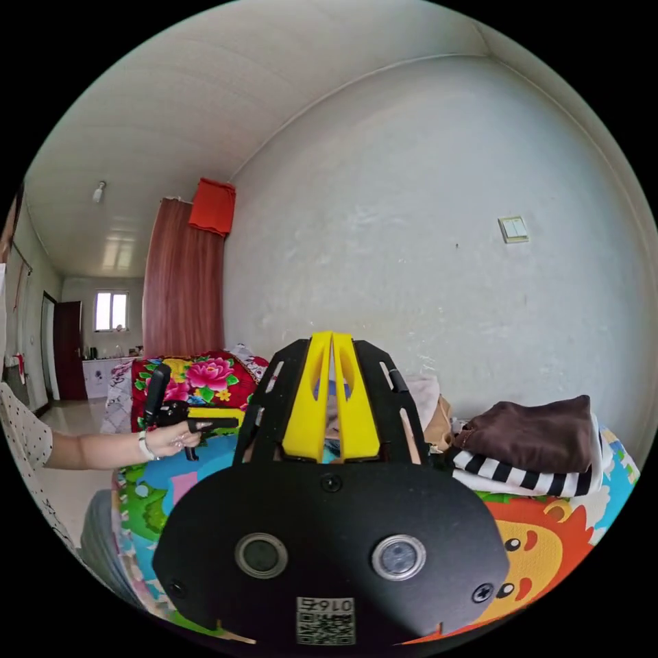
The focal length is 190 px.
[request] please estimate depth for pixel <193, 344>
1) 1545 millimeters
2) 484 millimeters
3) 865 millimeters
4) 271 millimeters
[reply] 1)
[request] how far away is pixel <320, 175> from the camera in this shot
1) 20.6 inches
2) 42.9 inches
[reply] 2)
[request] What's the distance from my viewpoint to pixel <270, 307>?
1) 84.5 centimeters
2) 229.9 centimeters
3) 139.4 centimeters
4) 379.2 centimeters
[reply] 3)
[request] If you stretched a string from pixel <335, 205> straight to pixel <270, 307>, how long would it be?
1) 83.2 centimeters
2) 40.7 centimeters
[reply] 1)
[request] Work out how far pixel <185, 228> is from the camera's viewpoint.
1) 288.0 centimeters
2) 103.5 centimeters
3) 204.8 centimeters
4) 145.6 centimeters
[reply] 4)
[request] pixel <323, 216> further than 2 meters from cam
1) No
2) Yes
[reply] 1)
